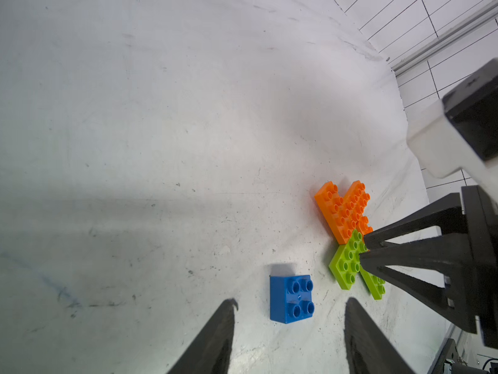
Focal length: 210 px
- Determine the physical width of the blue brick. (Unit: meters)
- 0.036 m.
